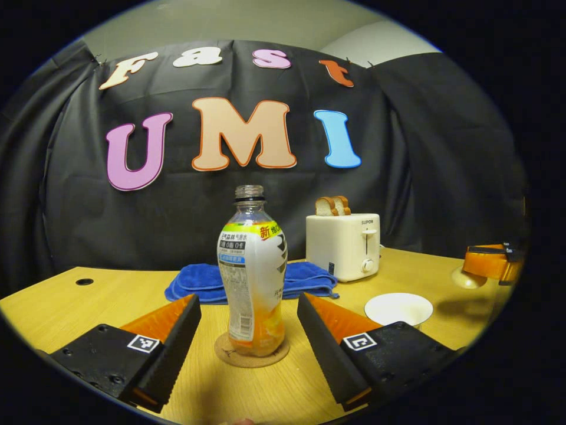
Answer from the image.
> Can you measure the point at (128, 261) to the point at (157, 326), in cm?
About 70.3 cm, straight-line.
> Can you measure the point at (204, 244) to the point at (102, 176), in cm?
About 55.3 cm, straight-line.
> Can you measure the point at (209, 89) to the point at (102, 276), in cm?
About 98.2 cm, straight-line.
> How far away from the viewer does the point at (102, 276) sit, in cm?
Somewhere near 37.6 cm.
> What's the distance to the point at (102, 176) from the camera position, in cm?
48.9 cm or so.
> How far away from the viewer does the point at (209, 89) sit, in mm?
The point at (209, 89) sits about 648 mm away.
